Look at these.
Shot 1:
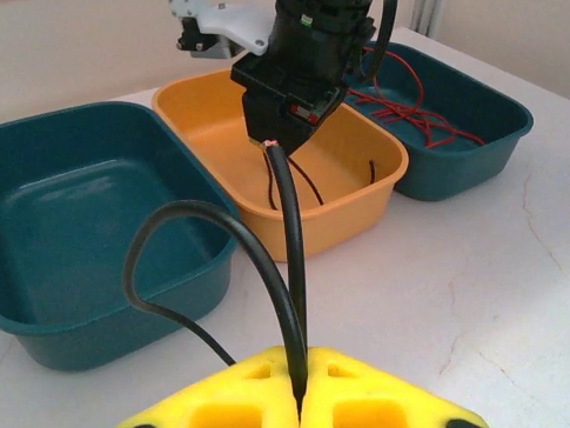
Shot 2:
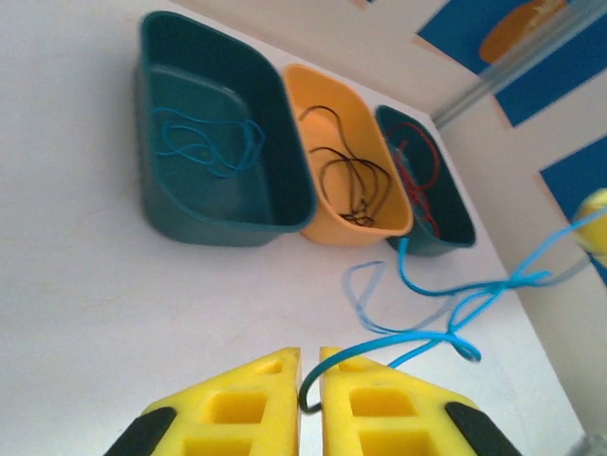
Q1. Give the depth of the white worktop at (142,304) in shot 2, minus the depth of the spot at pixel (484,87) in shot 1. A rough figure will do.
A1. -20 centimetres

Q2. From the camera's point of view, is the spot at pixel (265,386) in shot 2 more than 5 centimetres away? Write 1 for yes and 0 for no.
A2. 1

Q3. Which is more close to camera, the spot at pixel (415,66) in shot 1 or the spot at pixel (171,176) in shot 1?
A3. the spot at pixel (171,176) in shot 1

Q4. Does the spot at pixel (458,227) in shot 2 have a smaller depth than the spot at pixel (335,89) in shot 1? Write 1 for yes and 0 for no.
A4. 0

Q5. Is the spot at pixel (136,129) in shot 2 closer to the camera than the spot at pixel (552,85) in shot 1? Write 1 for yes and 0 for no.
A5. 1

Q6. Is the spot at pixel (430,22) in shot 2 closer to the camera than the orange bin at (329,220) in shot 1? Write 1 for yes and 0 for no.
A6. 0

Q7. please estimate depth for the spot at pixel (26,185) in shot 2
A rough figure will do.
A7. 28 centimetres

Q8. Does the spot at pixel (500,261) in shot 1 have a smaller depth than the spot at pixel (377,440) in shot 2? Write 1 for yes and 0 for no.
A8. 0

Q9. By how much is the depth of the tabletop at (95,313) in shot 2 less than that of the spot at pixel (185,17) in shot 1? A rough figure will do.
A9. 5 centimetres

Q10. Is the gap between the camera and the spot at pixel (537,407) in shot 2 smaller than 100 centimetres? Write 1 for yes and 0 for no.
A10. 1

